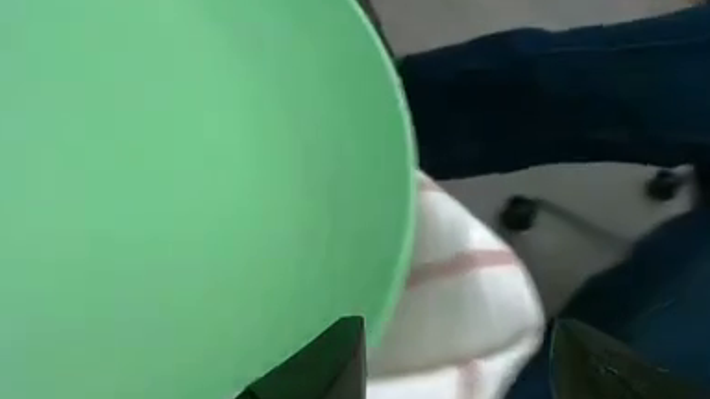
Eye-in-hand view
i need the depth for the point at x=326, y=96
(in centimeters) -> 20.9 cm
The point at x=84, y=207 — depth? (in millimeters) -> 200 mm
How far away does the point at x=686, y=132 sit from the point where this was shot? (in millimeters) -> 339 mm
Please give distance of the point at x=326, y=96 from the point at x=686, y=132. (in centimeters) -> 24.1 cm
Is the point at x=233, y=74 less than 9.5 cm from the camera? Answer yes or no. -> no
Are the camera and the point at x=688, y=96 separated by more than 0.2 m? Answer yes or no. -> yes
